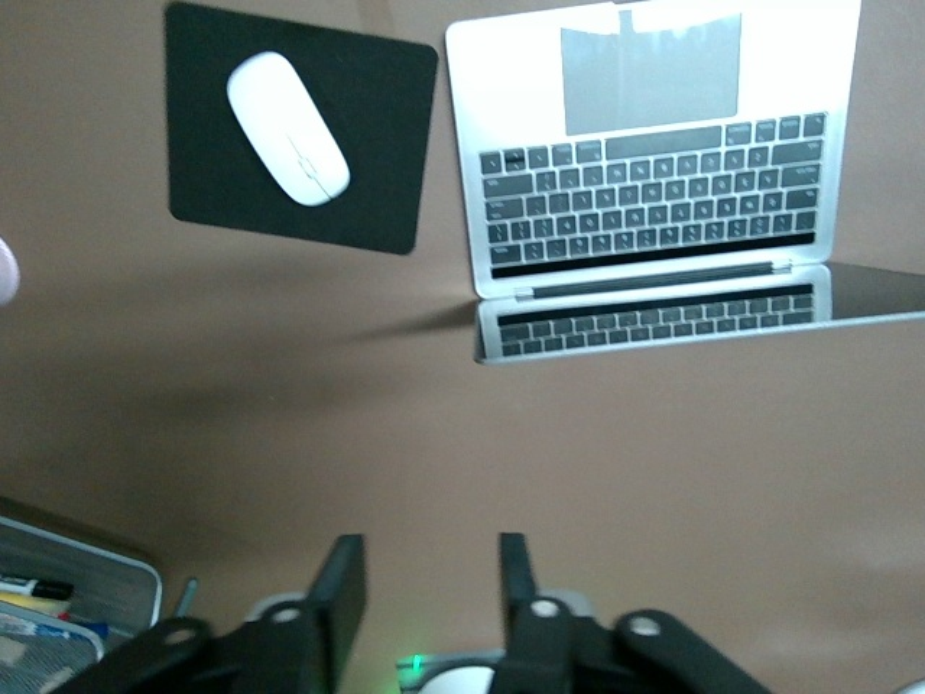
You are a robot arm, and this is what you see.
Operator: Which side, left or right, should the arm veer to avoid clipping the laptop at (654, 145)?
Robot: Left.
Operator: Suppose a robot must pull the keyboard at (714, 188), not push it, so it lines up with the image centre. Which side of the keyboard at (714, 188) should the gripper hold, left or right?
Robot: Left.
